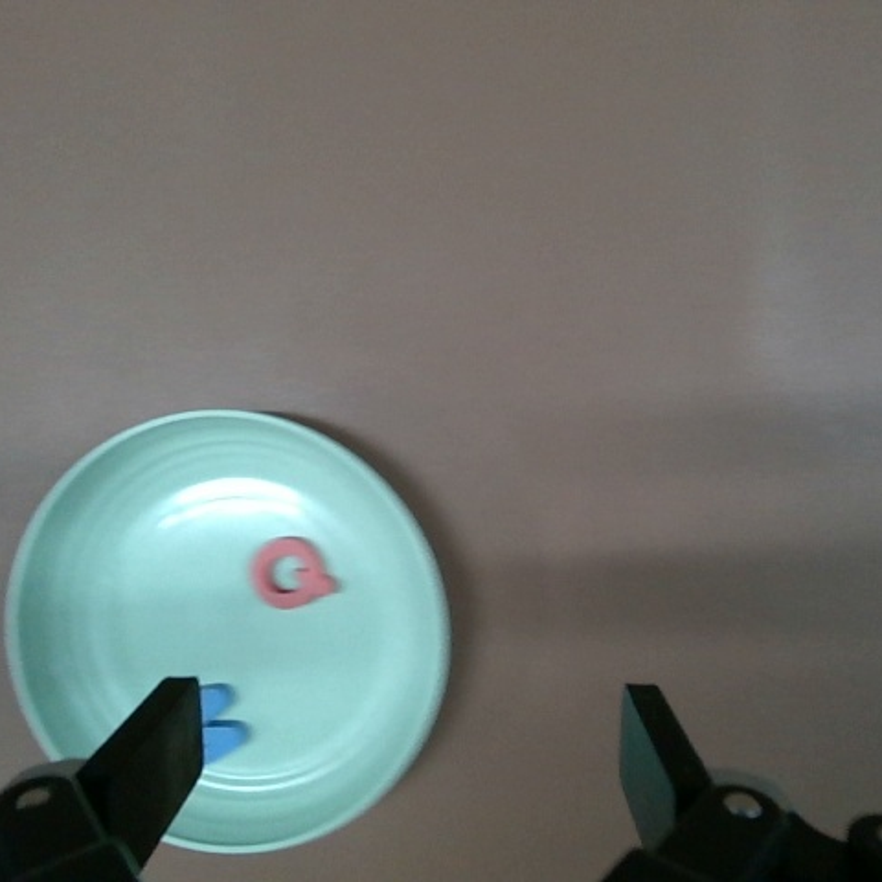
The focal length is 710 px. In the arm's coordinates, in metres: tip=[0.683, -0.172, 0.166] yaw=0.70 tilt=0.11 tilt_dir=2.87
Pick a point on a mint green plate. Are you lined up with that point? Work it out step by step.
Mint green plate: pixel (135, 587)
Going straight down, the gripper lands at: (458, 581)
Gap right in the picture ≈ -0.155 m
Gap up in the picture ≈ -0.001 m
Picture right, in the arm's axes = (cos(yaw), sin(yaw)) = (cos(0.70), sin(0.70)) = (0.765, 0.644)
Picture up, in the arm's axes = (-sin(yaw), cos(yaw)) = (-0.644, 0.765)
Move = gap right × picture right + gap up × picture up = -0.155 × (0.765, 0.644) + (-0.001) × (-0.644, 0.765) = (-0.118, -0.101) m
Target = tip + move = (0.683, -0.172) + (-0.118, -0.101) = (0.565, -0.273) m
Distance to move = √((-0.118)² + (-0.101)²) = 0.155 m
Lined up (within 0.02 m)? 0.155 ≥ 0.02, so no
